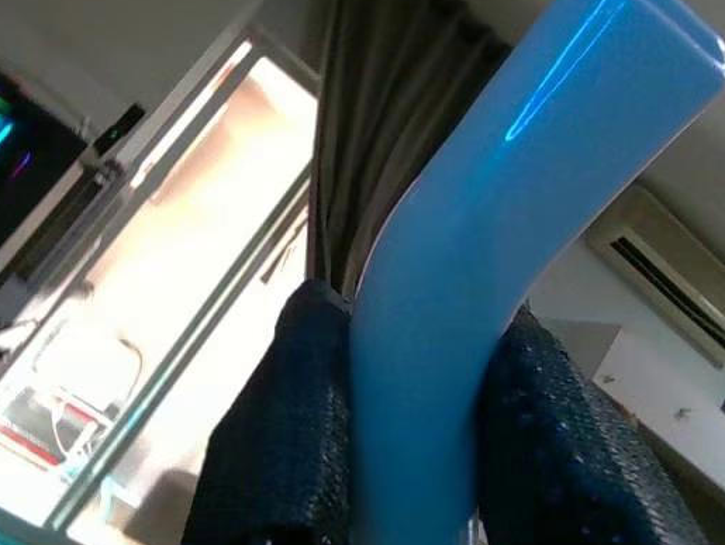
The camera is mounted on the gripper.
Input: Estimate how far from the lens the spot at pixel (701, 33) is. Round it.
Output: About 3 inches.
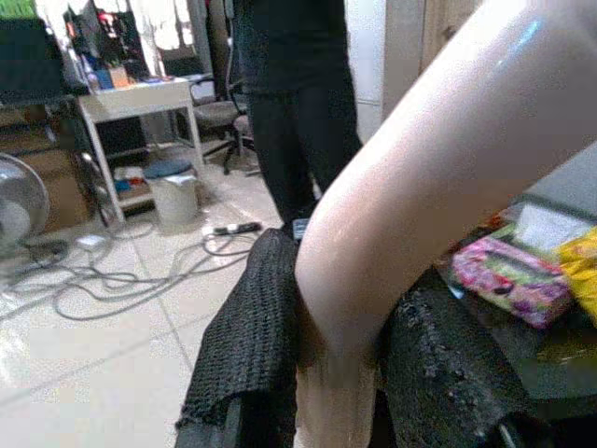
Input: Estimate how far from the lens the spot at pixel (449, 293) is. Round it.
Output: About 3 inches.
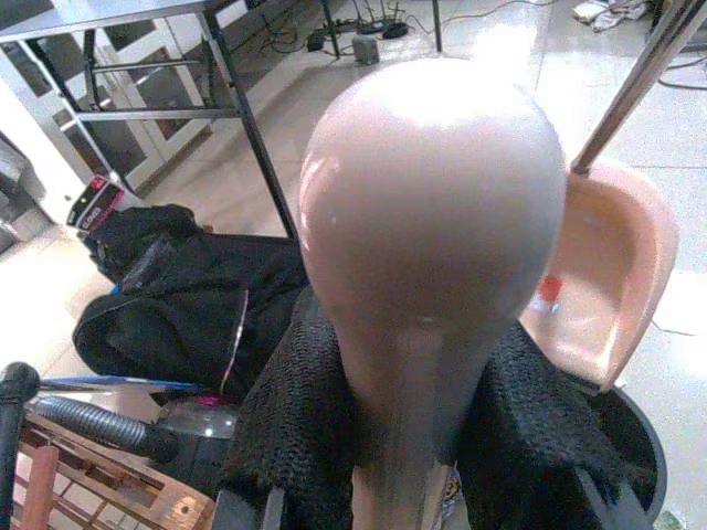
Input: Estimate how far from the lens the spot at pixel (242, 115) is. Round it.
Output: About 37 inches.
